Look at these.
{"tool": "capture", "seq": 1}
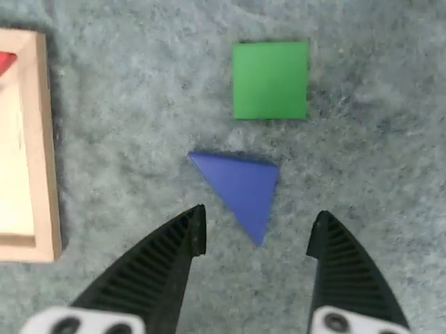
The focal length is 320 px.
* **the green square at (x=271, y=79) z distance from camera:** 15.5 centimeters
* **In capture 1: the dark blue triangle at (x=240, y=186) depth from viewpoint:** 17.3 centimeters
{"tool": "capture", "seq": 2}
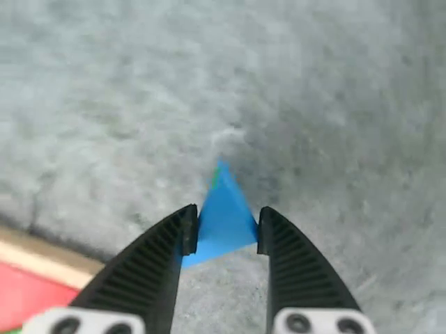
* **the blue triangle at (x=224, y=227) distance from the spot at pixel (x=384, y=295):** 10.0 centimeters
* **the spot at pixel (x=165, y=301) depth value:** 8.7 centimeters
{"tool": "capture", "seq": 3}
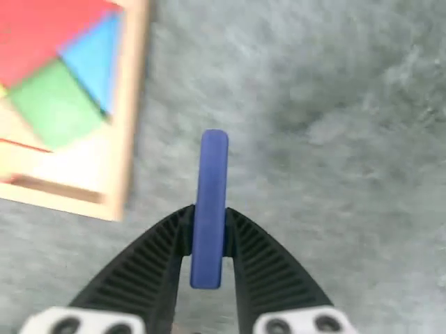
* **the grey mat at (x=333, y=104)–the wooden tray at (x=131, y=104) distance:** 10.5 centimeters
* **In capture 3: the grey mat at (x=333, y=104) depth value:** 16.7 centimeters
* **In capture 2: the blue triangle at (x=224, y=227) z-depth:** 12.0 centimeters
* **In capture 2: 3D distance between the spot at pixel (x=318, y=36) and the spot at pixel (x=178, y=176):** 7.7 centimeters
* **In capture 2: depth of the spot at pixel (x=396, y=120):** 12.6 centimeters
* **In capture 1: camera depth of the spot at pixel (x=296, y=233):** 19.0 centimeters
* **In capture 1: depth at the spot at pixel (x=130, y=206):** 18.3 centimeters
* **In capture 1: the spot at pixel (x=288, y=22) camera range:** 15.5 centimeters
